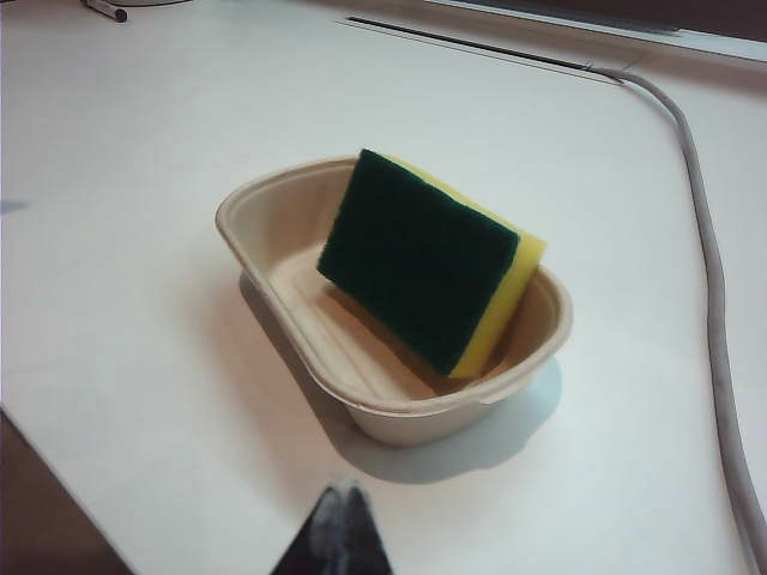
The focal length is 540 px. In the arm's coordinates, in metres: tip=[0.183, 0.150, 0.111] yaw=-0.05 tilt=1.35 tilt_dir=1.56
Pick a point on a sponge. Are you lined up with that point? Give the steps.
Sponge: pixel (420, 270)
Going straight down, the gripper lands: below the picture
Error right in the picture ~ 0.018 m
Error up in the picture ~ 0.136 m
Picture right, in the arm's axes = (cos(yaw), sin(yaw)) = (cos(-0.05), sin(-0.05)) = (0.999, -0.050)
Picture up, in the arm's axes = (-sin(yaw), cos(yaw)) = (0.050, 0.999)
Move = error right * picture right + error up * picture up = 0.018 * (0.999, -0.050) + 0.136 * (0.050, 0.999) = (0.025, 0.135) m
New position = tip + move = (0.183, 0.150) + (0.025, 0.135) = (0.208, 0.285) m
Length of the move = sqrt(0.025**2 + 0.135**2) = 0.137 m
Lined up (within 0.02 m)? 0.137 >= 0.02, so no
